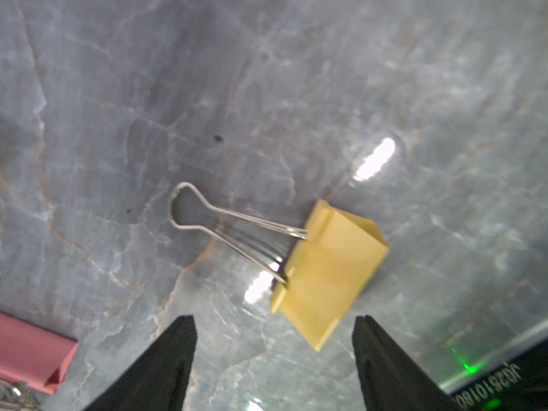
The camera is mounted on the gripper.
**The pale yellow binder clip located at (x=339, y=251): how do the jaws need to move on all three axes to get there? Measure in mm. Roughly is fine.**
right by 25 mm / up by 33 mm / forward by 8 mm

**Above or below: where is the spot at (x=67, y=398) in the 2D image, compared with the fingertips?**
below

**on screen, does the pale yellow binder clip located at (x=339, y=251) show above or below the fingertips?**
above

